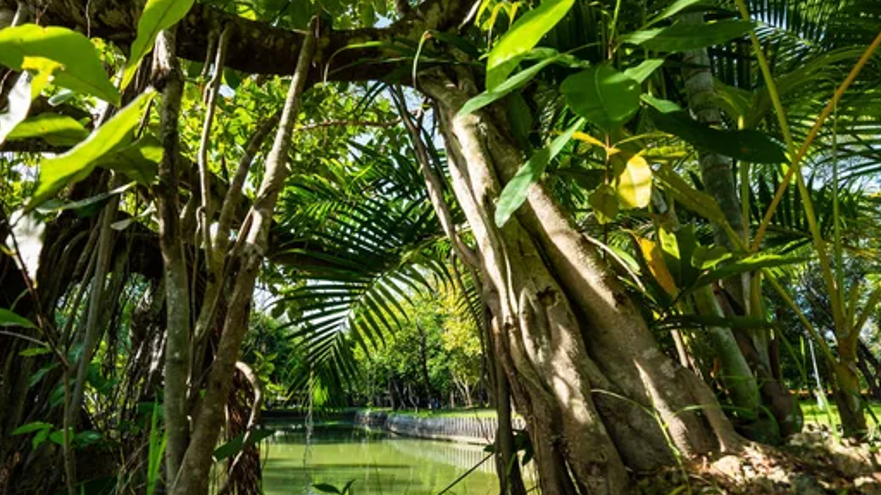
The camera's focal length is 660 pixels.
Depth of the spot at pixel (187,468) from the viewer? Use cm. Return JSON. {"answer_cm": 73.1}
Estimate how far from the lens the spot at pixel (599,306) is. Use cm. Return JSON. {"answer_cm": 82.9}
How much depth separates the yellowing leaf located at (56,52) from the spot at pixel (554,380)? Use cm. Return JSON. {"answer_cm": 17.3}
